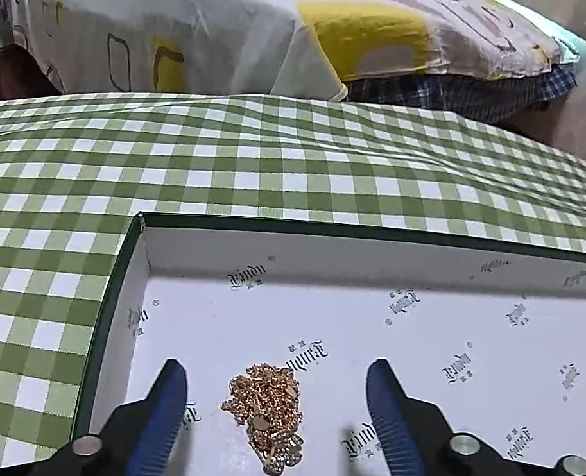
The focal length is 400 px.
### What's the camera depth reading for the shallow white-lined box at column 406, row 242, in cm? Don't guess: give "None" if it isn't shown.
17.5

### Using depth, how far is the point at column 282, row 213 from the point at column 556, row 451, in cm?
19.3

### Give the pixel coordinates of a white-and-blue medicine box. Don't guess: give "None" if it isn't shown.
None

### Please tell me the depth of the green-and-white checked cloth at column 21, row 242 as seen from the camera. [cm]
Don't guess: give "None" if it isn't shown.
17.8

